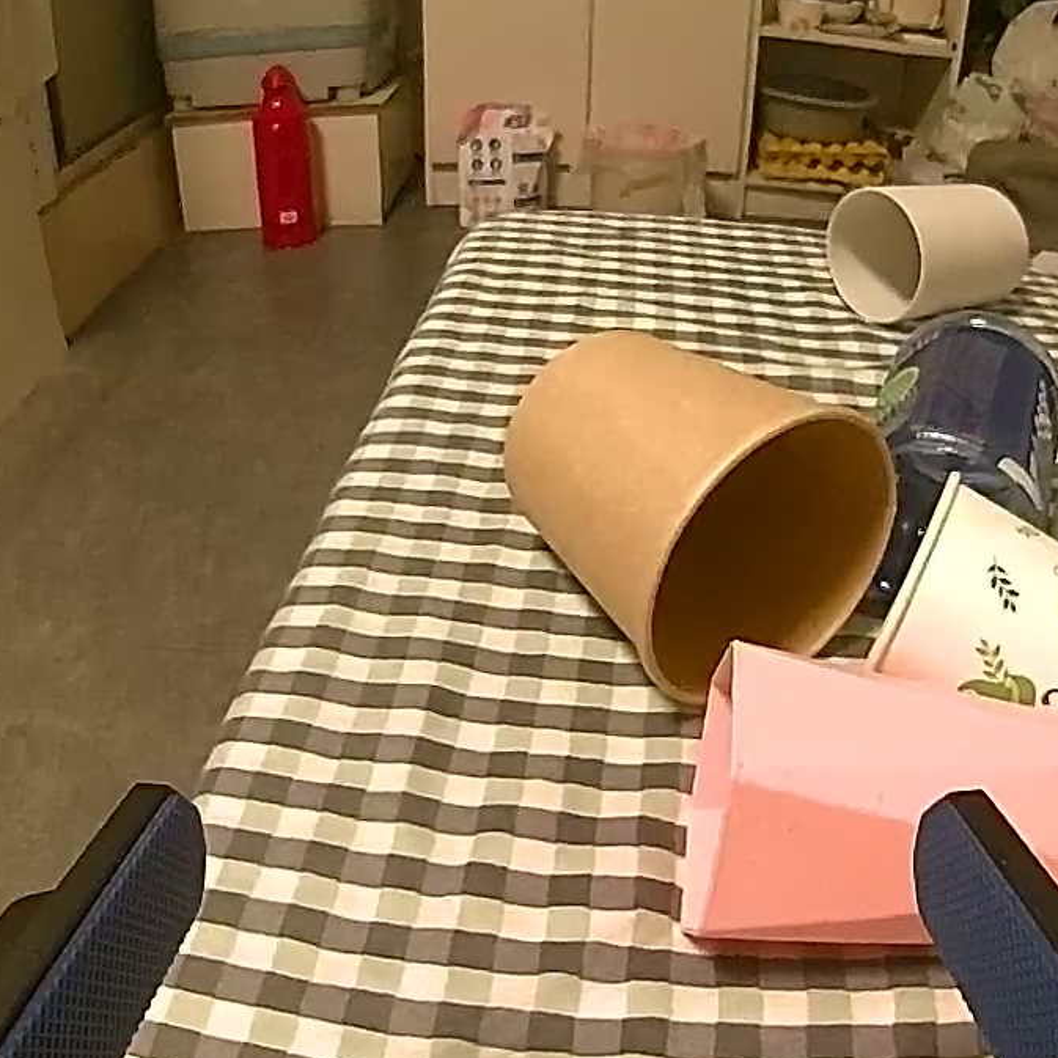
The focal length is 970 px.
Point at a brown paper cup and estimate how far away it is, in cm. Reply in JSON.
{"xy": [753, 532], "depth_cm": 29.7}
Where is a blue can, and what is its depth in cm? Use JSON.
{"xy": [972, 398], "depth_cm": 28.4}
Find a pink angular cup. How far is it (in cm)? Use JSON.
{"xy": [824, 766], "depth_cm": 17.8}
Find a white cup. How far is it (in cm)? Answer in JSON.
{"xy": [903, 249], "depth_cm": 47.7}
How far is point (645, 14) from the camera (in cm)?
181.7
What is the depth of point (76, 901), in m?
0.081
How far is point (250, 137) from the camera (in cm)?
186.6
